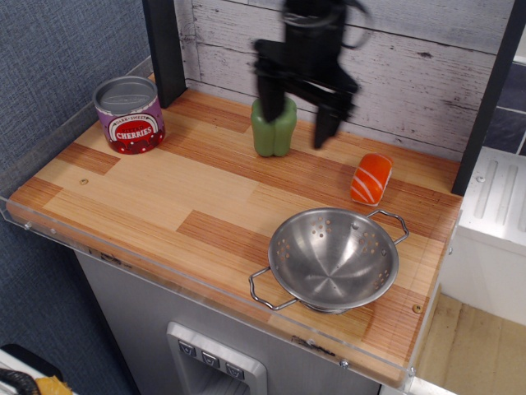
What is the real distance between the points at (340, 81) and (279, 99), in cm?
7.8
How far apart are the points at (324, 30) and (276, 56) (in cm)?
5.2
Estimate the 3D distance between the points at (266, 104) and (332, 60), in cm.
6.9
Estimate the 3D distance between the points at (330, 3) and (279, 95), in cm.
11.0
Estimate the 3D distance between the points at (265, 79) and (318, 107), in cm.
5.5
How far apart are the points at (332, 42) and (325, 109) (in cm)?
5.1
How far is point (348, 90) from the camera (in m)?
0.377
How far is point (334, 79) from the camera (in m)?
0.386
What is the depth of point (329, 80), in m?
0.385
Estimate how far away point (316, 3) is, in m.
0.342
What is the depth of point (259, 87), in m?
0.429
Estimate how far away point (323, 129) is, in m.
0.407
